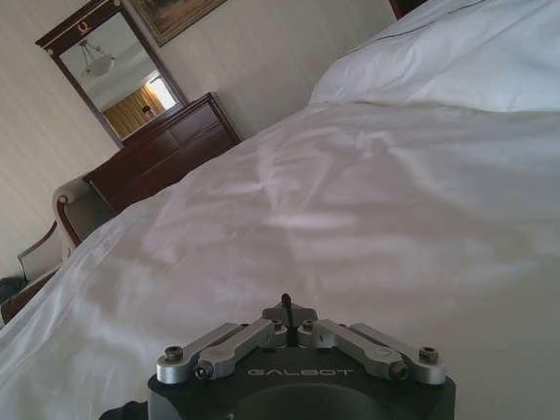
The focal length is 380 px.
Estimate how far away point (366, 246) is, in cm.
31.1
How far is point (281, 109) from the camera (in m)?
3.227
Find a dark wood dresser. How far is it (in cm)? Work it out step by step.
Pixel: (172, 157)
Endpoints: (97, 193), (224, 115)
Size in pixels = sqrt((224 - 97)**2 + (193 - 115)**2) = 149 px
Actual size ~ 114.6 cm
Distance from the camera = focal length * actual size / size in pixels = 380 * 114.6 / 149 = 292.3 cm
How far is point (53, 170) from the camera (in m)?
3.278
